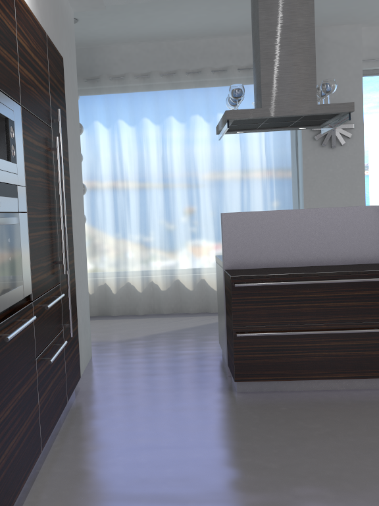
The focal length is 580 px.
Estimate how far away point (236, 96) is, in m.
4.66
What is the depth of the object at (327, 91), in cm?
470.0
